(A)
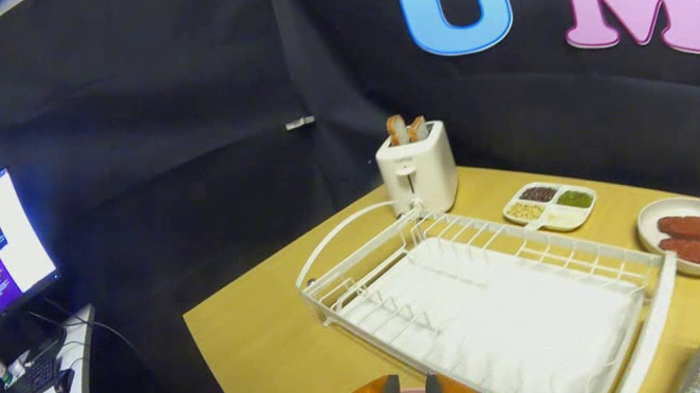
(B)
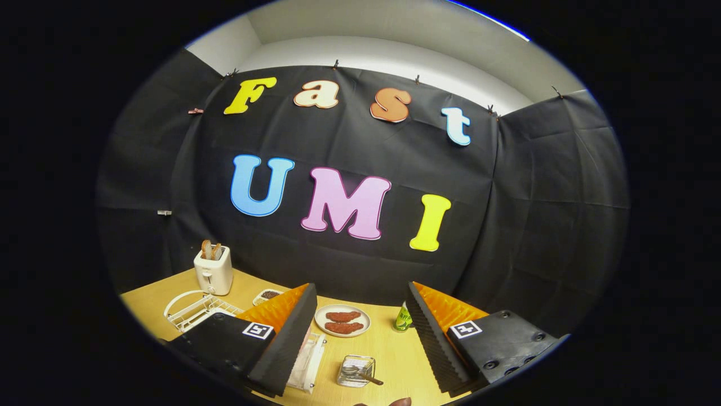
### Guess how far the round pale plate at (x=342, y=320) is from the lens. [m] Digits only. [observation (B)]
0.528

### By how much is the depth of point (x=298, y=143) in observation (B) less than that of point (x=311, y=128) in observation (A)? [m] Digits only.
0.428

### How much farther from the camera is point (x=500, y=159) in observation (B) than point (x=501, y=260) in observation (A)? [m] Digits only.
0.364

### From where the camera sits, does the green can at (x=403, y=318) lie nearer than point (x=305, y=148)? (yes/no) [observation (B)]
Yes

